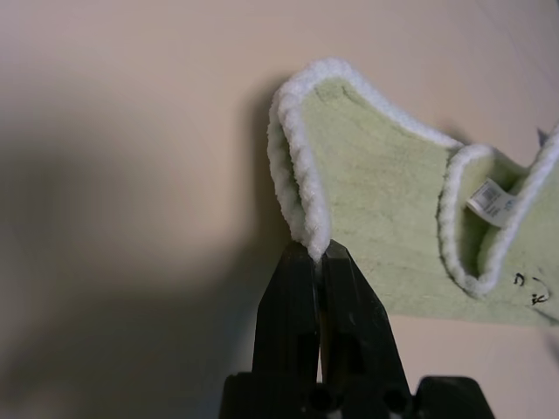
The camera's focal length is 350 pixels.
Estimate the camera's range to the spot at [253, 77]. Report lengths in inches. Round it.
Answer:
6
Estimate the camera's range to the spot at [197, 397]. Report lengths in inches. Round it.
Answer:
4
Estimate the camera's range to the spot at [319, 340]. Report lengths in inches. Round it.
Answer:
3
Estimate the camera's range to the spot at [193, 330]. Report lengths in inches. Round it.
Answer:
5
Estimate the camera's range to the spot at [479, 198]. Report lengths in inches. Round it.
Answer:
9
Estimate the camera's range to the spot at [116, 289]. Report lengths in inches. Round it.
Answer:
4
